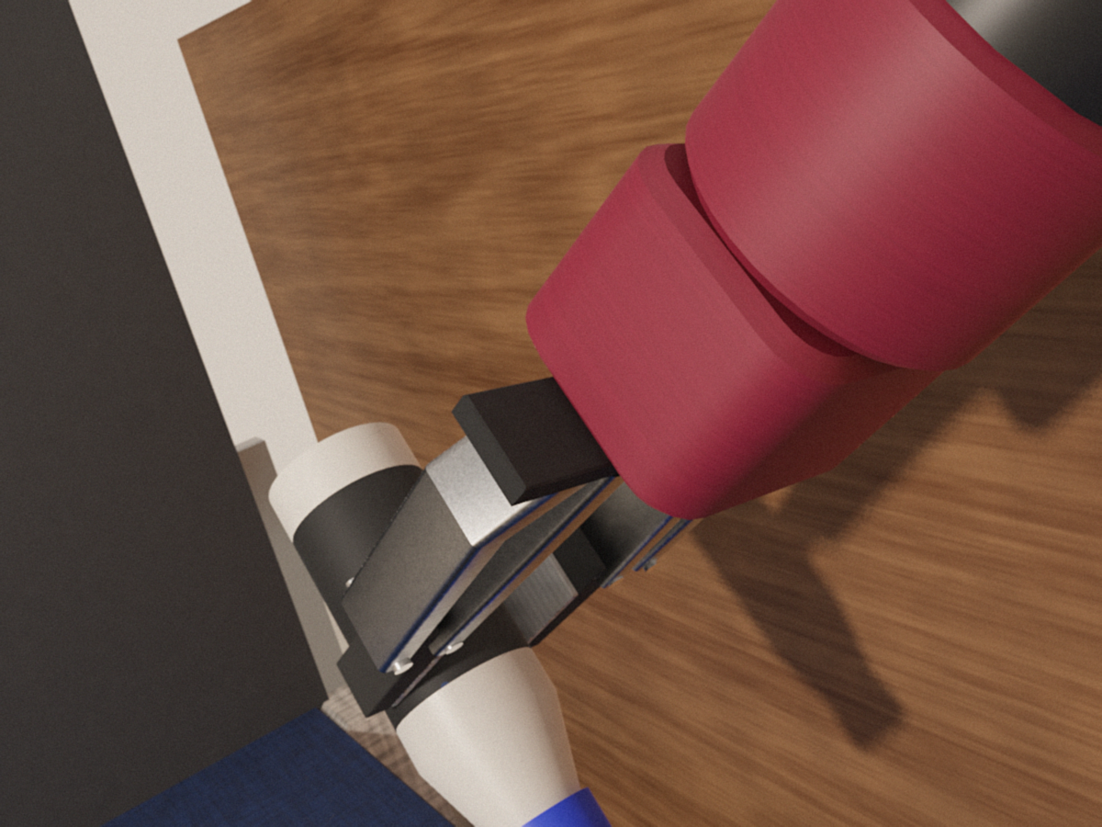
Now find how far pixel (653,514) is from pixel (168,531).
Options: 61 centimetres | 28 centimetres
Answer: 61 centimetres
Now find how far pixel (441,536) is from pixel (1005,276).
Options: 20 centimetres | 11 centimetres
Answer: 11 centimetres
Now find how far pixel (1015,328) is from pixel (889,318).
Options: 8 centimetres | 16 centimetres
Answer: 16 centimetres
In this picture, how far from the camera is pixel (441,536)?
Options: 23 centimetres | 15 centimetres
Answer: 23 centimetres
